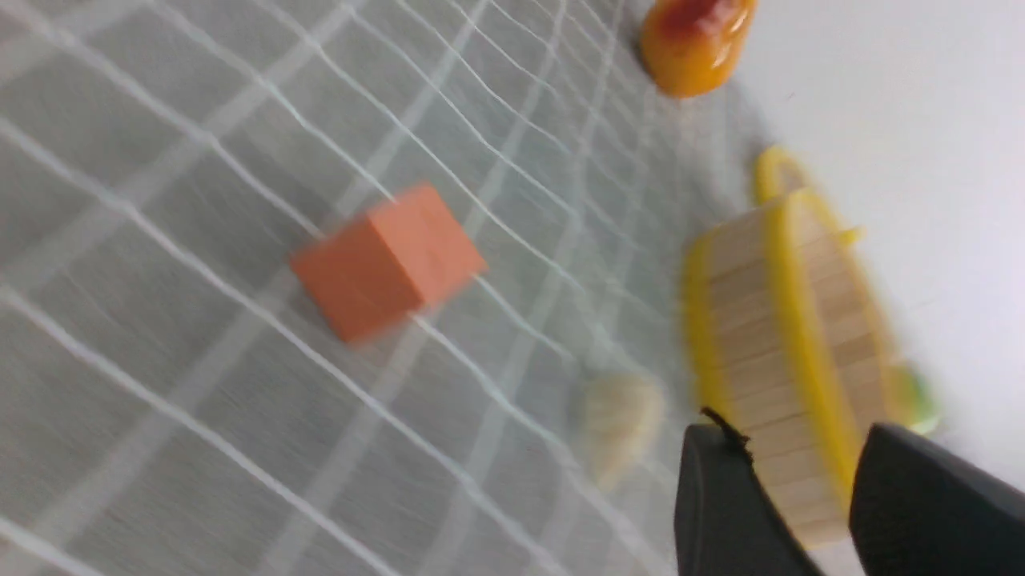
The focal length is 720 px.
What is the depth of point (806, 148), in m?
0.791
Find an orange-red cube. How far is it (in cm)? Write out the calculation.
Location: (389, 264)
Edges: (320, 309), (457, 222)
Span in pixels = sqrt((457 - 320)^2 + (309 - 222)^2) = 162 px
True span ≈ 4.9 cm
Distance from the camera = focal length * true span / span in pixels = 720 * 4.9 / 162 = 21.8 cm
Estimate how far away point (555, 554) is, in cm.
28.2
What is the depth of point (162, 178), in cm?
19.8
